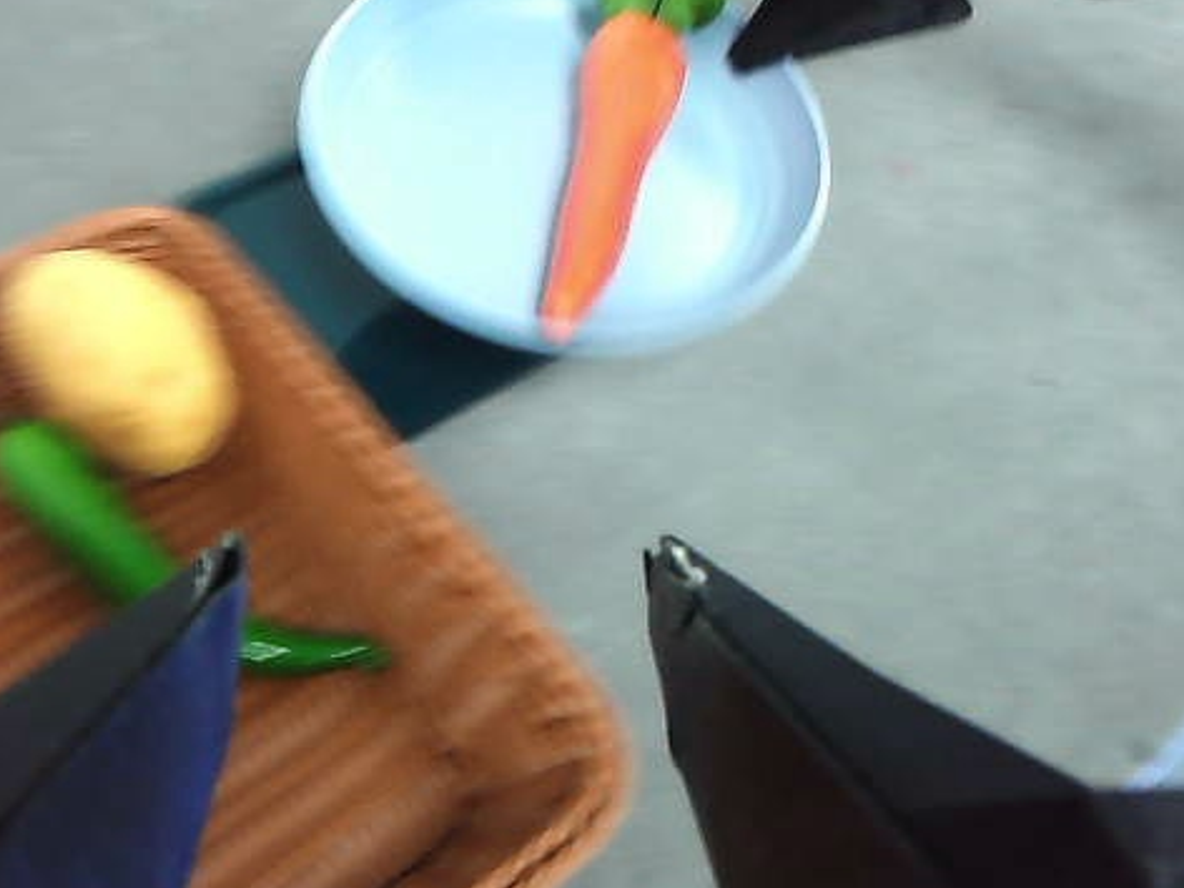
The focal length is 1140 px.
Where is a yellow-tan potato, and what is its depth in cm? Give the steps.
Pixel: (116, 347)
Edges: (9, 278), (228, 428)
Apparent size = sqrt((228 - 9)**2 + (428 - 278)**2) = 265 px
Actual size ~ 9.6 cm
Depth = focal length * actual size / apparent size = 1140 * 9.6 / 265 = 41.3 cm
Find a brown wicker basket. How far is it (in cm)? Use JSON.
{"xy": [412, 803], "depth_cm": 37.9}
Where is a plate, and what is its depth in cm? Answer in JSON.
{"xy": [440, 89], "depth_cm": 57.6}
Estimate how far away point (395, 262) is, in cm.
49.1
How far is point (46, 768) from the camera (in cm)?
8.2
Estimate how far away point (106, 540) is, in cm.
39.3
